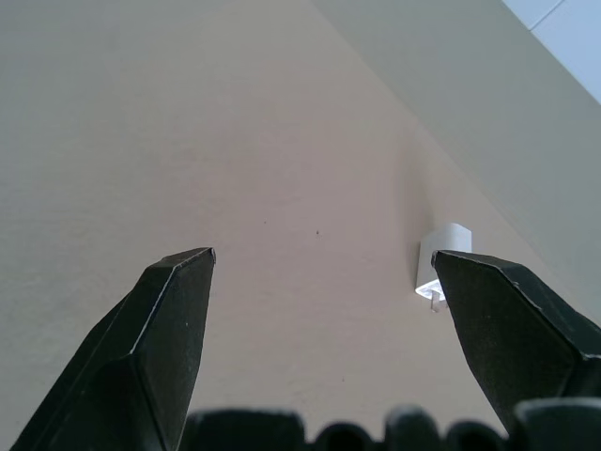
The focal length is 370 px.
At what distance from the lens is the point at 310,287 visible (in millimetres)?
246

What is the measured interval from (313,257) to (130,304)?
0.20 metres

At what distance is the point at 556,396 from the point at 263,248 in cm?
19.5

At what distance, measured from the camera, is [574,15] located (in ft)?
1.74

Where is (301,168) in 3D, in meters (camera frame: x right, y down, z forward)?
(0.004, -0.043, 0.288)

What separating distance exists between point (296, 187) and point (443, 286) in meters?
0.19

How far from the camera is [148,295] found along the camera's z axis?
6.8 centimetres

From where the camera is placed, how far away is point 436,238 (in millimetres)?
301

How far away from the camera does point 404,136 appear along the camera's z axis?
1.183ft

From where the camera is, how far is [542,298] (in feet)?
0.22

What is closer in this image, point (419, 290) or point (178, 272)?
point (178, 272)

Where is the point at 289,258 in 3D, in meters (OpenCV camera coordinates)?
(-0.004, 0.023, 0.249)

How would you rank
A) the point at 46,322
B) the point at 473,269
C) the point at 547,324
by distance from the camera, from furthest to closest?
the point at 46,322 > the point at 473,269 > the point at 547,324

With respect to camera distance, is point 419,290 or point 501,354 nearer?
point 501,354

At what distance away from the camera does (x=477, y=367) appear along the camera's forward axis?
0.270 feet

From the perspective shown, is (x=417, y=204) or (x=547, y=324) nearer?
(x=547, y=324)

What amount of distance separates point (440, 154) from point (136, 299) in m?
0.36

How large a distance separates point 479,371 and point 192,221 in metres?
0.19

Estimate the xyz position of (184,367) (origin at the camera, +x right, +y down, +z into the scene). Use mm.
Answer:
(-23, 29, 76)

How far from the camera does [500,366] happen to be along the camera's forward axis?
0.242 feet

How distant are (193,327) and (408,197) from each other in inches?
10.79

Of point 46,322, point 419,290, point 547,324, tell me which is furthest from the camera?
point 419,290

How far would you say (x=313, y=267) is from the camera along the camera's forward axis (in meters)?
0.25
